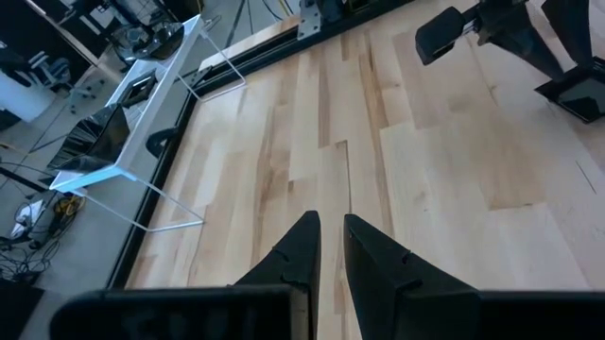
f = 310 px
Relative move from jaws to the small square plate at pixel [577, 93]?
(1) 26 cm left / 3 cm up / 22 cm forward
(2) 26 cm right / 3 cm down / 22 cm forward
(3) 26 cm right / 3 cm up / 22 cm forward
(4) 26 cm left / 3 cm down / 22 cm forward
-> 3
